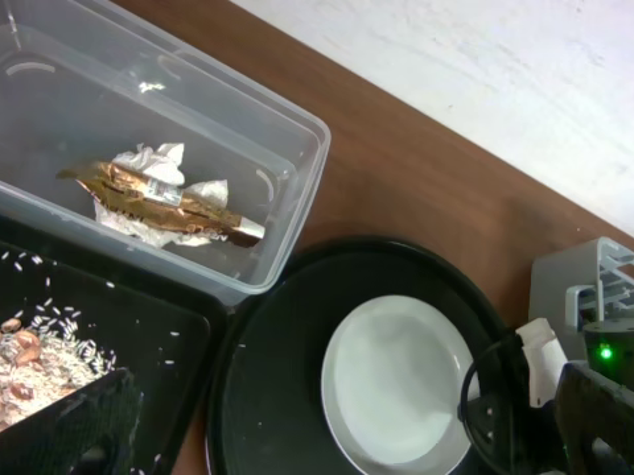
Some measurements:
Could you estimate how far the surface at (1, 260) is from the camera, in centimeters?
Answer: 37
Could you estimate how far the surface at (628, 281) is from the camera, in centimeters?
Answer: 55
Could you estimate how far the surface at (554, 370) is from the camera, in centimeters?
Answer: 35
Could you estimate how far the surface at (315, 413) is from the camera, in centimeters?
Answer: 42
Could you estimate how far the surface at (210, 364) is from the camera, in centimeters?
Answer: 40
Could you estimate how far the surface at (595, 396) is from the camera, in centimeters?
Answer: 8
